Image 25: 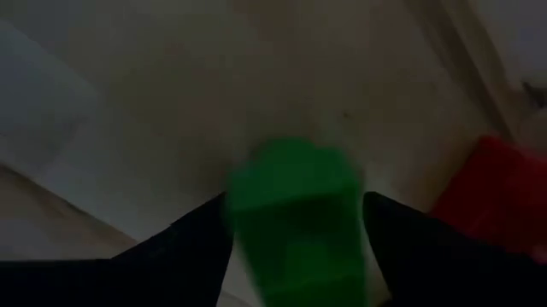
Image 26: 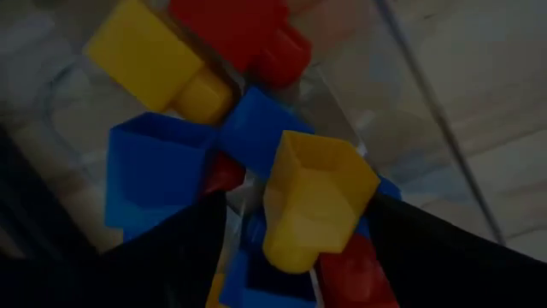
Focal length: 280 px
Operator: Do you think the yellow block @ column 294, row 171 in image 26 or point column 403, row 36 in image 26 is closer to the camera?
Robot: the yellow block @ column 294, row 171 in image 26
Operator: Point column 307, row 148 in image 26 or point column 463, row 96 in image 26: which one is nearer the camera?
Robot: point column 307, row 148 in image 26
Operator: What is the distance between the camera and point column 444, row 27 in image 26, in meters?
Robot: 0.143 m
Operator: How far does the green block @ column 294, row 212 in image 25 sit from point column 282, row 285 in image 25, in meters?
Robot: 0.031 m
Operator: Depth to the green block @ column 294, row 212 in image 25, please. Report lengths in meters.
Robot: 0.094 m
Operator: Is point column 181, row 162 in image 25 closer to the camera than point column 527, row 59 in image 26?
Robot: yes
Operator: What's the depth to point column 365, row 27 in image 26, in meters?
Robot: 0.142 m
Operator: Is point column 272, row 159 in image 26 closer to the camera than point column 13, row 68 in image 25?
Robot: no
